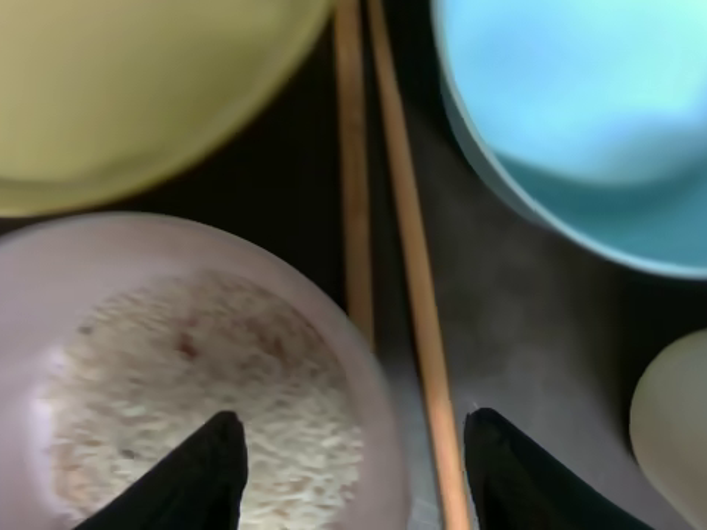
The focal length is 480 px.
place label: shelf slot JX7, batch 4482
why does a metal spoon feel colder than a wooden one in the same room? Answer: metal conducts heat away from your hand faster than wood does, so it feels colder even at the same temperature.
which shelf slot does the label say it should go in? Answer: it should go in shelf slot JX7.
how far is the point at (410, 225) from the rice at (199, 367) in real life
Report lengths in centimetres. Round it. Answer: Around 7 cm.
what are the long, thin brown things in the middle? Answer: a pair of thin wooden sticks
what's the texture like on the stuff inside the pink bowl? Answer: it looks grainy and lumpy, mostly off-white with a few brownish specks.
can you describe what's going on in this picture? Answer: it's a close-up view of a dark surface with a yellow, a pink and a blue bowl-like container on it, plus two thin wooden sticks running between them. the pink one has pale grainy stuff in it, and there's a rounded whitish object at the right edge. two black gripper fingers poke in from the bottom.
